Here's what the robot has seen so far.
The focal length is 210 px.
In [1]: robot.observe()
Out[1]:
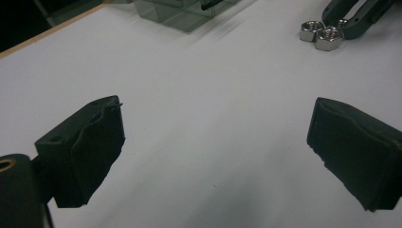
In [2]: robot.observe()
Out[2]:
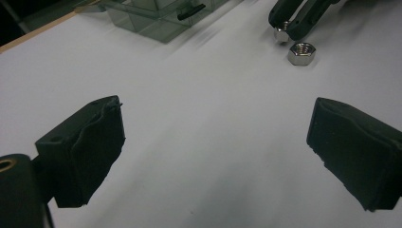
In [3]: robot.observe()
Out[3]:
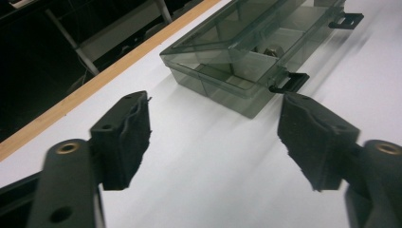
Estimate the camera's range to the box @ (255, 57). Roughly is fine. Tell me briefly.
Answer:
It's about 209 millimetres away.
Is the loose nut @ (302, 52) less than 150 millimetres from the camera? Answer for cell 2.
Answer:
No
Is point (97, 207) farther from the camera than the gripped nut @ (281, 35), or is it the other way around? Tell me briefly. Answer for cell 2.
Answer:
The gripped nut @ (281, 35).
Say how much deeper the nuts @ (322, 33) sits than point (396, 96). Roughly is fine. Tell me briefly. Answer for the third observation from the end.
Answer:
Looks like 50 millimetres.
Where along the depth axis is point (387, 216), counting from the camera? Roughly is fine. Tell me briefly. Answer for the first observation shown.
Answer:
Point (387, 216) sits about 105 millimetres away.
